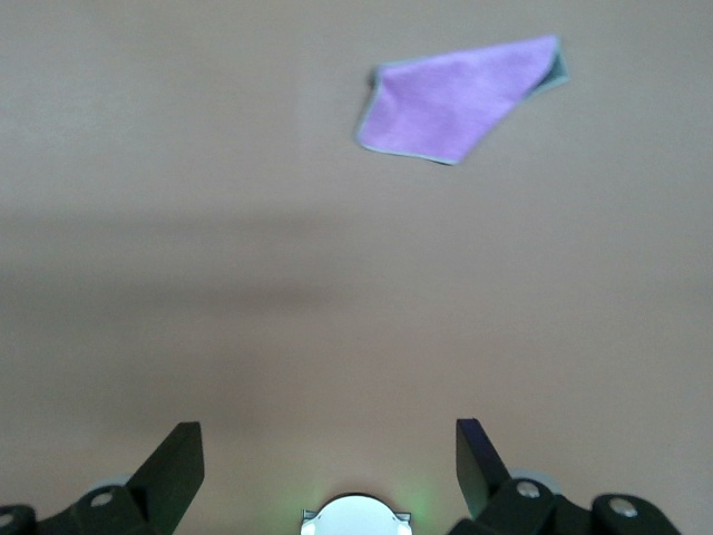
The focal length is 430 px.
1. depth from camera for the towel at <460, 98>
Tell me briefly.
The camera sees the towel at <460, 98> at a depth of 22.0 inches.
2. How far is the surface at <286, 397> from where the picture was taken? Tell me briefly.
The range from the camera to the surface at <286, 397> is 26.5 inches.
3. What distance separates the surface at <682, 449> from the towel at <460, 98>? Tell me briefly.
Going straight from the surface at <682, 449> to the towel at <460, 98> covers 26.1 inches.
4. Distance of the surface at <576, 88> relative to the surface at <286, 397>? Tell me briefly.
Taking depth into account, the surface at <286, 397> and the surface at <576, 88> are 23.7 inches apart.
